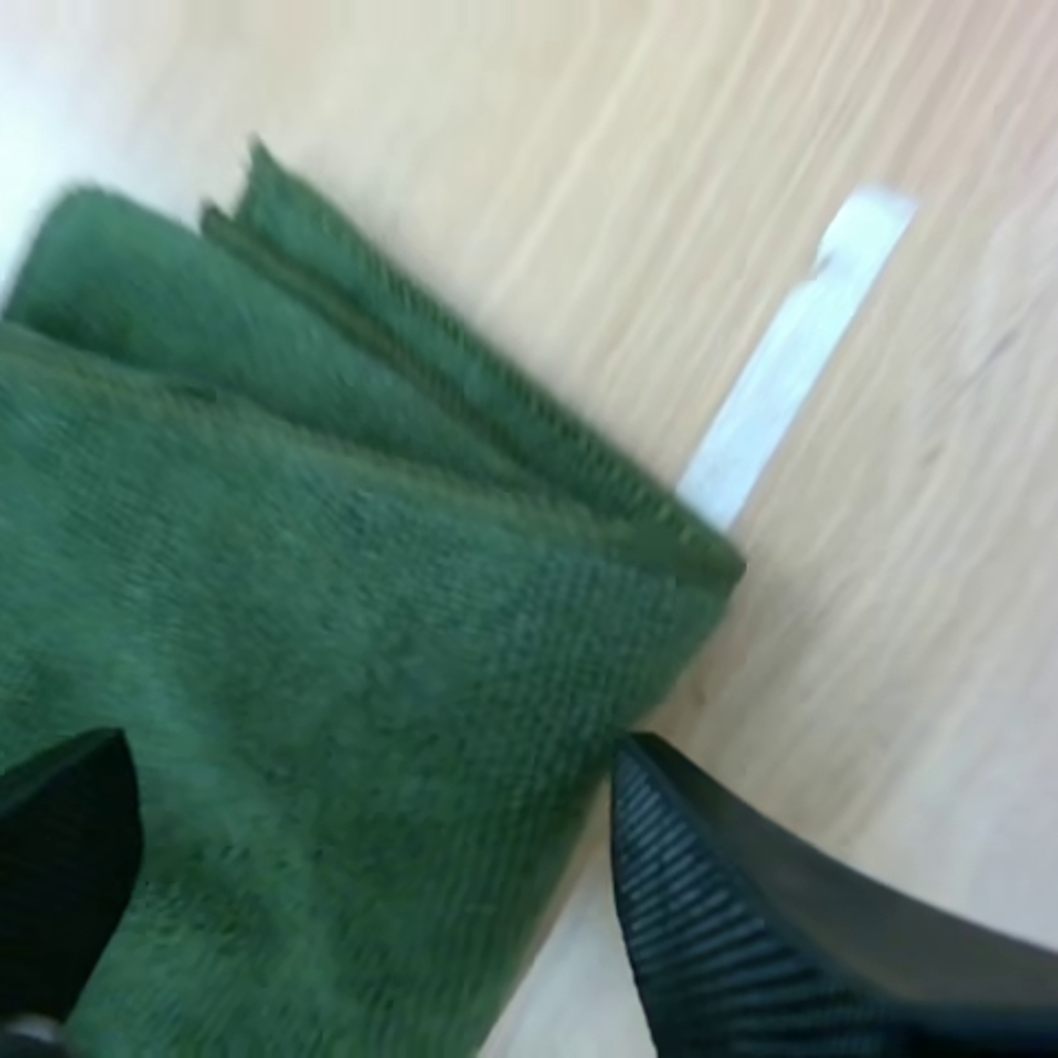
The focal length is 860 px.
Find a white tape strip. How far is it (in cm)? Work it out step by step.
Position in the image: (809, 328)
Edges: (700, 512), (889, 190)
Size in the image = sqrt((889 - 700)**2 + (512 - 190)**2) = 373 px
Actual size ~ 5.3 cm
Distance from the camera = focal length * actual size / size in the image = 860 * 5.3 / 373 = 12.2 cm
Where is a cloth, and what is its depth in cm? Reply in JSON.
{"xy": [226, 504], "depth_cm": 13.2}
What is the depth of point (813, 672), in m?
0.119
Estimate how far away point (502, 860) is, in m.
0.120
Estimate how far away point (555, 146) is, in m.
0.137
